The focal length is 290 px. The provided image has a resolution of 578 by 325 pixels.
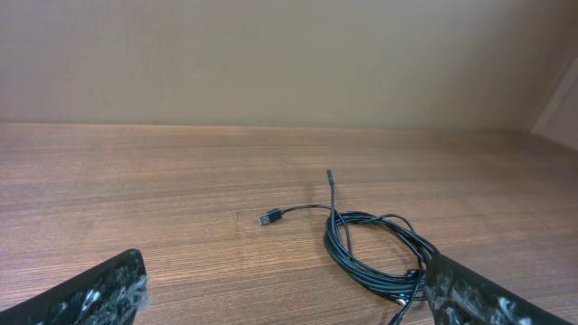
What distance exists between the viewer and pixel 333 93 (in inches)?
26.04

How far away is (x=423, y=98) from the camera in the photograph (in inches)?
28.96

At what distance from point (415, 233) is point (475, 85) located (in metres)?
0.56

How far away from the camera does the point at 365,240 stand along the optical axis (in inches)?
14.53

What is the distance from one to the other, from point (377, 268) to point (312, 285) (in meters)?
0.08

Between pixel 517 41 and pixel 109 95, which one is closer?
pixel 109 95

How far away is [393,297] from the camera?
0.30 m

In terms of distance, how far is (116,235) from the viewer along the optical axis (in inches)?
12.65

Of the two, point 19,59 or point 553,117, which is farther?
point 553,117

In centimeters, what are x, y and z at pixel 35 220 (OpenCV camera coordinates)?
(-28.3, 6.4, 32.3)

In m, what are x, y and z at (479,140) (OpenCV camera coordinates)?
(0.494, -0.060, 0.759)

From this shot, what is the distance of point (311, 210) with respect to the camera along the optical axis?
407 millimetres

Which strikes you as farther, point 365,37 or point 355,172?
point 365,37

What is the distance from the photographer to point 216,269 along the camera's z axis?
302 millimetres

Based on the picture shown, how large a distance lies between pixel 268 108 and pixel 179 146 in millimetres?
213

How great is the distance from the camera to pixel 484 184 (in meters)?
0.55

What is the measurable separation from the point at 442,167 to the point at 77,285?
631 mm
